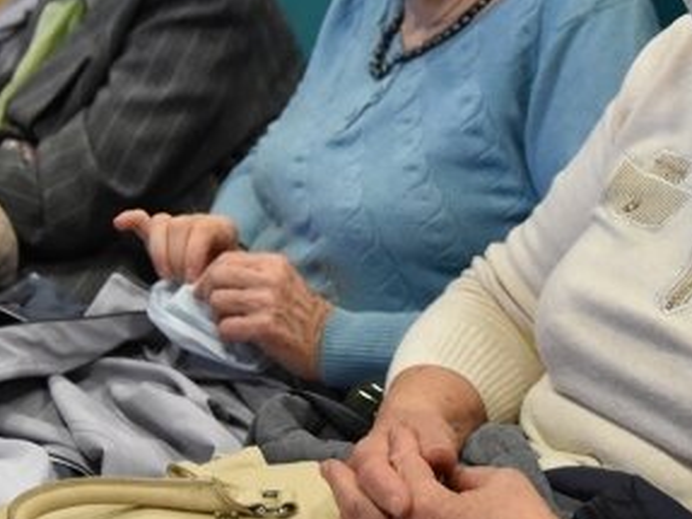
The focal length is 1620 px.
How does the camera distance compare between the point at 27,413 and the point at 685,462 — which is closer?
the point at 685,462

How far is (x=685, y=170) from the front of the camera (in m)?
1.37

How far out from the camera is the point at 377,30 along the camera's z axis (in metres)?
1.98

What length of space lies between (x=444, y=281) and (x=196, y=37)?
0.58 meters

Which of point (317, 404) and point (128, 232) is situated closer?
point (317, 404)

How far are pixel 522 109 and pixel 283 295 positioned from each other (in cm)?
33

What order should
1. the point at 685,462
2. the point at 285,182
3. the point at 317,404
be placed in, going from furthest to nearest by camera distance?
the point at 285,182
the point at 317,404
the point at 685,462

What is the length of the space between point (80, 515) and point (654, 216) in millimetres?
528

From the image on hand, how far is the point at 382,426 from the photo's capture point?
1.38 metres

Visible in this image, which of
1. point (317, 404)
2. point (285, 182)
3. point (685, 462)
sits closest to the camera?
point (685, 462)

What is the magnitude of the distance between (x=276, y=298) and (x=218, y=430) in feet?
0.57

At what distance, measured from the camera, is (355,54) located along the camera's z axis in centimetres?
199

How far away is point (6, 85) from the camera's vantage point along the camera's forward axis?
8.19ft

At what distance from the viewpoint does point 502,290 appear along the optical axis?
61.7 inches

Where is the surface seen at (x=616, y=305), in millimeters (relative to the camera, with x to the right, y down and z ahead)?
(222, 37, 1334)

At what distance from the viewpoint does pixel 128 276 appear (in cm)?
208

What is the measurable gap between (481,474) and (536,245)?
0.33 meters

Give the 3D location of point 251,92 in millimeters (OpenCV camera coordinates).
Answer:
(-129, -229, 2232)

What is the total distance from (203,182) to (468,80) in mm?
565

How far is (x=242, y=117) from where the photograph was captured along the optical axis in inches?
87.9

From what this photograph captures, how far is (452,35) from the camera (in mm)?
1848

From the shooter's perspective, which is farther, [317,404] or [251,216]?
[251,216]

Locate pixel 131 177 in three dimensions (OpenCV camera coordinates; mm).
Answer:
(-284, -109, 2152)
